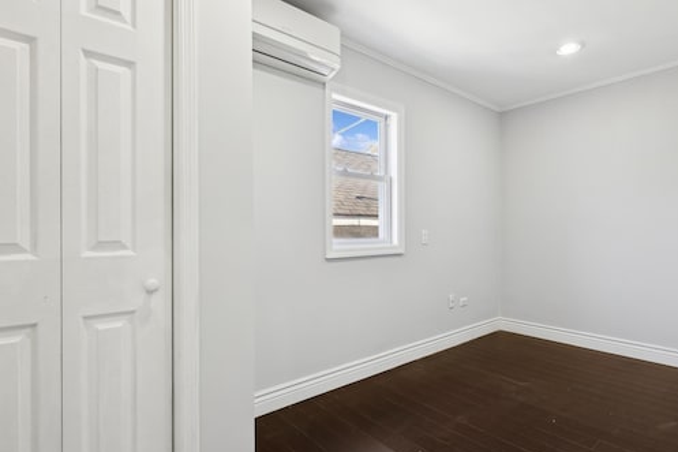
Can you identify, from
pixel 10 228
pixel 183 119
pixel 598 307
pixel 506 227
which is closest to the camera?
pixel 10 228

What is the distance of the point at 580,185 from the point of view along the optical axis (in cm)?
357

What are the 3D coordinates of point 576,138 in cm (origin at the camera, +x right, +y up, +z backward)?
(228, 84, -358)

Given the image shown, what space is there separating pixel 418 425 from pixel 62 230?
1.98m

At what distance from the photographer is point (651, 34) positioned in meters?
2.62

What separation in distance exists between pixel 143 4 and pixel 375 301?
233 centimetres

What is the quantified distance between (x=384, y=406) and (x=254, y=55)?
228 centimetres

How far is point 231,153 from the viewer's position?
1362 millimetres

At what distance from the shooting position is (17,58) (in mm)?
1009

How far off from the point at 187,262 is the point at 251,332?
0.38 m

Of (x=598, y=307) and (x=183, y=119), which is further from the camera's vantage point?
(x=598, y=307)

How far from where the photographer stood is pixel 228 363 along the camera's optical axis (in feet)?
4.45

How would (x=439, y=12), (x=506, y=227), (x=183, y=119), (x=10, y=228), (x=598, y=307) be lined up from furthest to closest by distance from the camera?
(x=506, y=227)
(x=598, y=307)
(x=439, y=12)
(x=183, y=119)
(x=10, y=228)

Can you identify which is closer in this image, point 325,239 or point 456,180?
point 325,239

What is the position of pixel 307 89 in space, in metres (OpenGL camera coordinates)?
(-0.21, 0.91, -2.43)

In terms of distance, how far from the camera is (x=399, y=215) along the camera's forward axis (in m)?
3.05

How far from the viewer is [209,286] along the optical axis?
4.28 feet

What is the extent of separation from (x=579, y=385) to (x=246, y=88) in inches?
116

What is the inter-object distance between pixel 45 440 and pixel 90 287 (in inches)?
18.0

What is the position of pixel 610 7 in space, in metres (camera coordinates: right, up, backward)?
(1.68, 1.36, -2.31)

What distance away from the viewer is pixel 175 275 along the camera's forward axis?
1.26 m

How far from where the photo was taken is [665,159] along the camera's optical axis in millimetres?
3115

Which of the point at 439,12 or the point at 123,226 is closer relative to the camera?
the point at 123,226
